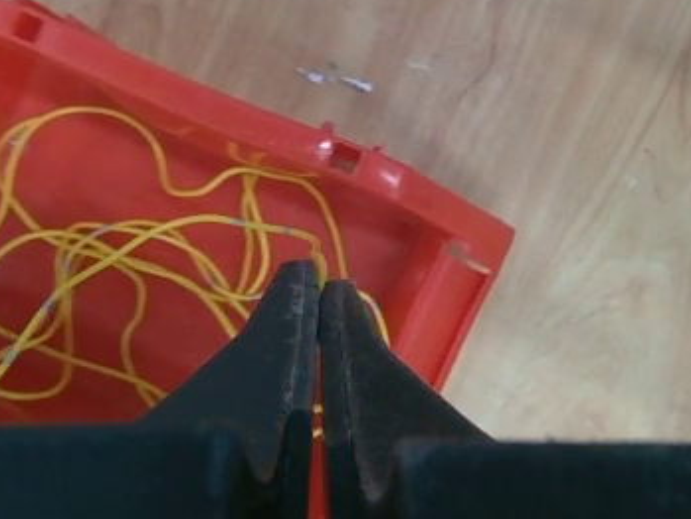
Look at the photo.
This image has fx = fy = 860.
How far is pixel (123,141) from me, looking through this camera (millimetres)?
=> 285 mm
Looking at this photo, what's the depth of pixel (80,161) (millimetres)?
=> 286 mm
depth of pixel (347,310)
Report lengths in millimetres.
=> 122 mm
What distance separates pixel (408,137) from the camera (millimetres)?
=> 291 mm
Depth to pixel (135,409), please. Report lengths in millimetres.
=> 292 mm
